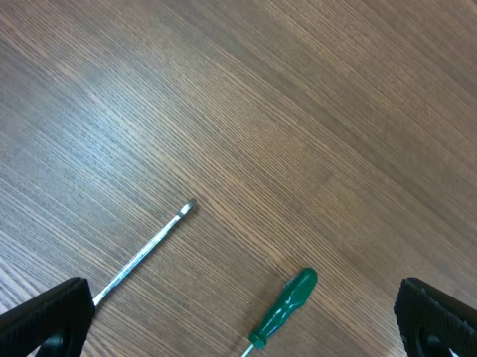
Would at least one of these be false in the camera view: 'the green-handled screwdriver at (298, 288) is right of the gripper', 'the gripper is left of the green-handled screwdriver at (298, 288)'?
no
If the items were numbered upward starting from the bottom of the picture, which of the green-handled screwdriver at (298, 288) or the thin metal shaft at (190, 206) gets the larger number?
the thin metal shaft
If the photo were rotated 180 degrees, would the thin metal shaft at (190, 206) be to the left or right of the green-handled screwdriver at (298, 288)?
right
